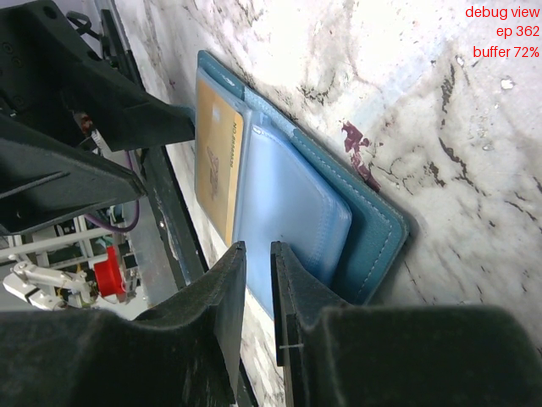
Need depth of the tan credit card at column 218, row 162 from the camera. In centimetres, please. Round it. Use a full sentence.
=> The scene depth at the tan credit card at column 218, row 162 is 18 cm.
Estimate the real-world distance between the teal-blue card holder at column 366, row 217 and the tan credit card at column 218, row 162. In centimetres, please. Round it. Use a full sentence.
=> A straight line from the teal-blue card holder at column 366, row 217 to the tan credit card at column 218, row 162 would be 10 cm long.
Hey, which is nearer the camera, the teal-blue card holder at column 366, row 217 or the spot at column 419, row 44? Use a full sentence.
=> When the teal-blue card holder at column 366, row 217 and the spot at column 419, row 44 are compared by distance to the camera, the closer is the spot at column 419, row 44.
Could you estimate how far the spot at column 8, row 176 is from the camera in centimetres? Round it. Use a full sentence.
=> Along the camera's viewing axis, the spot at column 8, row 176 is 17 cm out.
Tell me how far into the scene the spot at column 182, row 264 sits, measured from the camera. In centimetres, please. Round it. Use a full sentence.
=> The distance between the camera and the spot at column 182, row 264 comes out to 36 cm.
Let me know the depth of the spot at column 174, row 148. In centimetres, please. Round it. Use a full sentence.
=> From where the picture was taken, the spot at column 174, row 148 is about 30 cm away.
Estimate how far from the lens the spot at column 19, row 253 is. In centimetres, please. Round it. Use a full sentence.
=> The camera sees the spot at column 19, row 253 at a depth of 178 cm.
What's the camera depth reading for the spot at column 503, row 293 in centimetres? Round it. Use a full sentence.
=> The spot at column 503, row 293 sits 8 cm from the camera.
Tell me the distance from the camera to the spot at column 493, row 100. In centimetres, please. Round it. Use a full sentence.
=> From the lens, the spot at column 493, row 100 is about 7 cm away.
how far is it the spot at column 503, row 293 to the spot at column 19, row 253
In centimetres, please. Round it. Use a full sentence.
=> As the crow flies, the spot at column 503, row 293 to the spot at column 19, row 253 is 223 cm.
